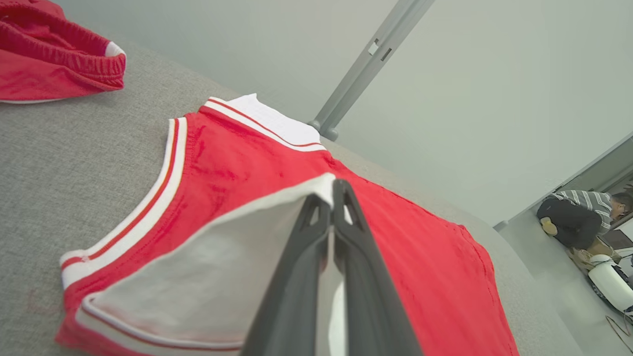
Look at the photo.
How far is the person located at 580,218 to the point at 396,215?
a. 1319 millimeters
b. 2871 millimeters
b. 2871 millimeters
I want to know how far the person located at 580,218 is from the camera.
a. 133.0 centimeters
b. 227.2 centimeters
b. 227.2 centimeters
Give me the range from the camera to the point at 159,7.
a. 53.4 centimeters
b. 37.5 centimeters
a. 53.4 centimeters
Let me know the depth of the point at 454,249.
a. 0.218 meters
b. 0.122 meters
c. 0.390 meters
c. 0.390 meters
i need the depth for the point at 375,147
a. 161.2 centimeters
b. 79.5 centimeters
b. 79.5 centimeters
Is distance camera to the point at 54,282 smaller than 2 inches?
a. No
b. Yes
a. No
